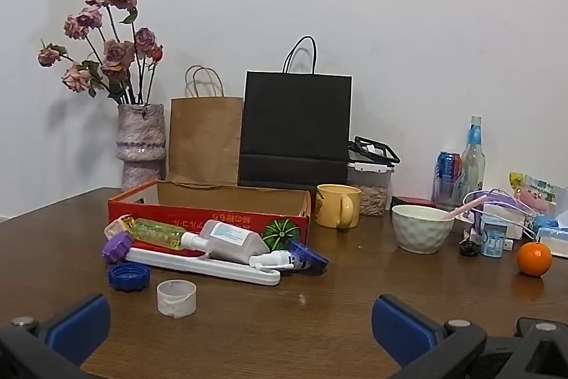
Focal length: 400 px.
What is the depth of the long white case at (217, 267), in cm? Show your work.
Real size: about 21.7 cm
Endpoints: (127, 252), (280, 278)
Apparent size = sqrt((280 - 127)^2 + (278 - 252)^2) = 155 px
Distance from the camera = focal length * real size / apparent size = 400 * 21.7 / 155 = 56.0 cm
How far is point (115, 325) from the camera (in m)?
0.397
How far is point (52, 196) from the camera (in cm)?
122.6
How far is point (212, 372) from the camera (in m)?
0.334
